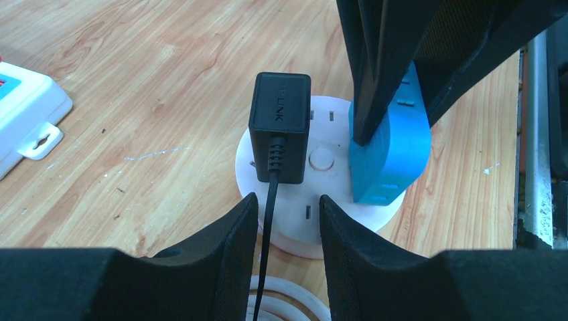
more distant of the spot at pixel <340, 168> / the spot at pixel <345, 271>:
The spot at pixel <340, 168>
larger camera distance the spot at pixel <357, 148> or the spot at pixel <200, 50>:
The spot at pixel <200, 50>
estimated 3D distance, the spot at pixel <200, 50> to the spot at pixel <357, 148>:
185 mm
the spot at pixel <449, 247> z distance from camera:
173 mm
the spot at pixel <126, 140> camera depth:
208 mm
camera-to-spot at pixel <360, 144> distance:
133 mm
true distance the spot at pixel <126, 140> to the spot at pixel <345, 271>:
193 mm
